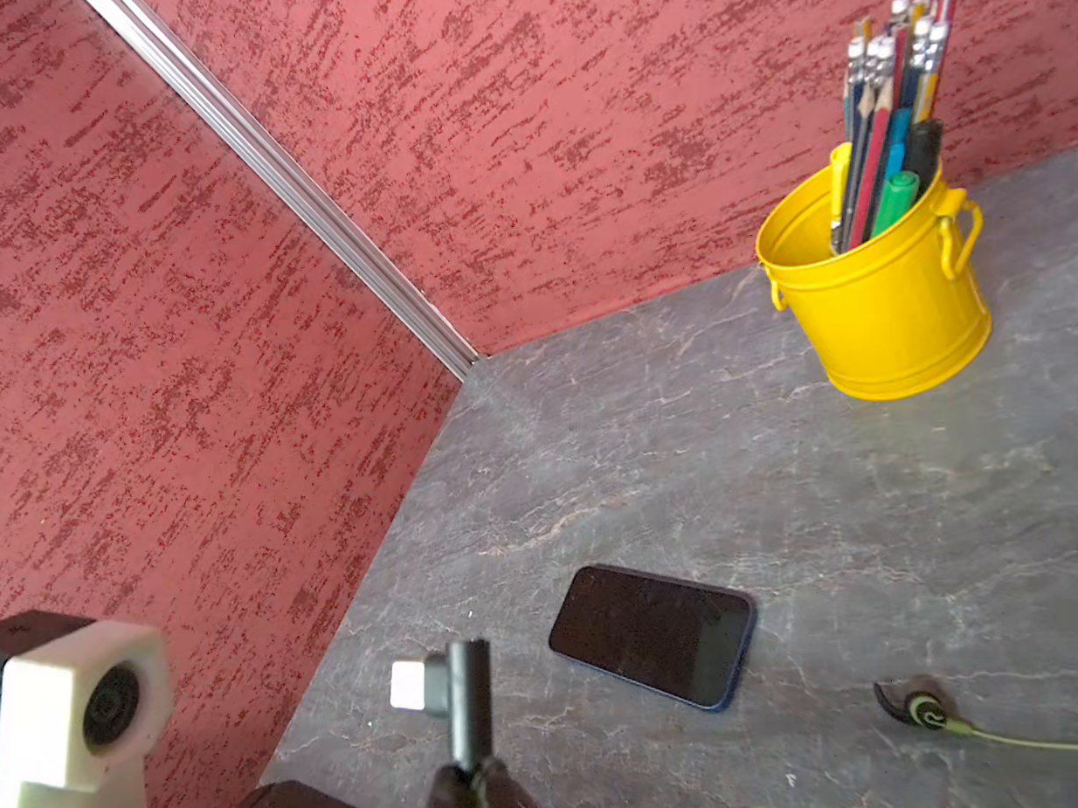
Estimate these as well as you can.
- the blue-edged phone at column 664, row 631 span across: 70 mm
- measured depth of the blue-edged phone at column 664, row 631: 394 mm
